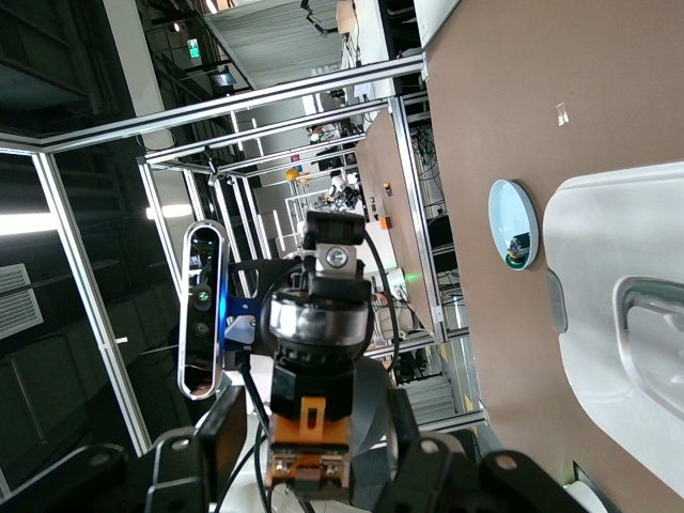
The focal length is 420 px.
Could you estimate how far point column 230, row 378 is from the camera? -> Around 0.342 metres.
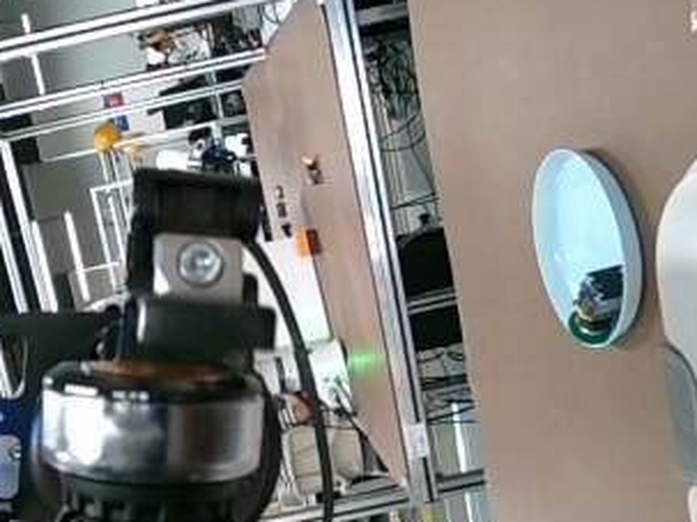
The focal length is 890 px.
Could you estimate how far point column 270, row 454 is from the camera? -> Around 0.176 metres.
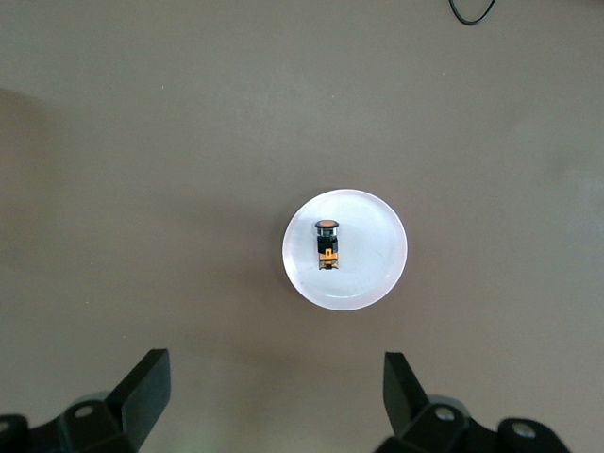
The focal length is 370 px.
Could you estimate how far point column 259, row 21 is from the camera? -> Around 0.499 metres.
